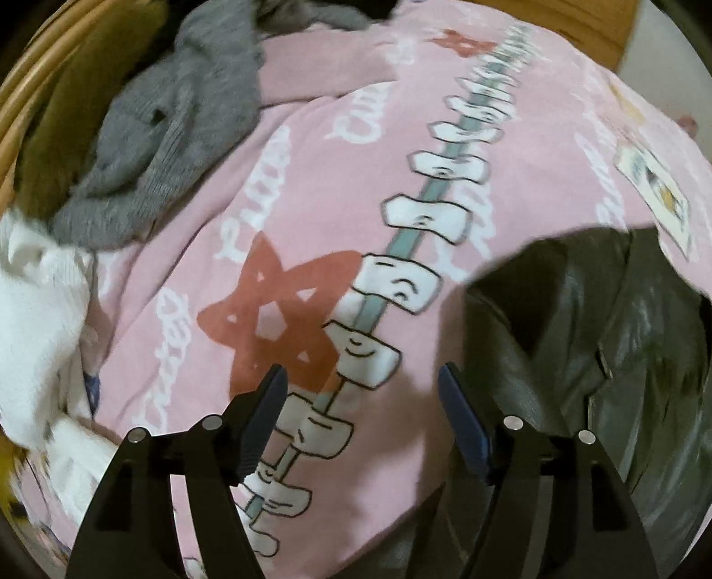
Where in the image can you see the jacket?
[606,341]

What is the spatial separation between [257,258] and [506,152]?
262 millimetres

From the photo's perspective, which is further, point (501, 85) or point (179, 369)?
point (501, 85)

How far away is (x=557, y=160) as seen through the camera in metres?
0.222

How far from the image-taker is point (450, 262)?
0.206 m

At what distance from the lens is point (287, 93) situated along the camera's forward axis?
263 millimetres

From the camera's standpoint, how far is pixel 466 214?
0.213 meters

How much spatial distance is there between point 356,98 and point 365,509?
0.415m

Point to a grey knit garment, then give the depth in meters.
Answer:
(168, 133), 0.183 meters

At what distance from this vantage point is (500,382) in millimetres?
127

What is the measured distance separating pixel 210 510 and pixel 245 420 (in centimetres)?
3.5

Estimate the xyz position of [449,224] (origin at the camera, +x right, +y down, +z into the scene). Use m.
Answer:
(0.074, -0.052, 0.211)

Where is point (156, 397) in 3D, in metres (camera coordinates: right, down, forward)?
(-0.197, 0.105, 0.209)

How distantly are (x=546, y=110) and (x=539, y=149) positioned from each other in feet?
0.360

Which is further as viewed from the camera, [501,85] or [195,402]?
[501,85]

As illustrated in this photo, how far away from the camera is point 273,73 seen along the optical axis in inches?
9.77

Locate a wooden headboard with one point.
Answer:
(23,92)

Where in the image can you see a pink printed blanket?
[312, 187]

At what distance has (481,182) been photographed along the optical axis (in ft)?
0.720

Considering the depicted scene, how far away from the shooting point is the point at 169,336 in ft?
0.744
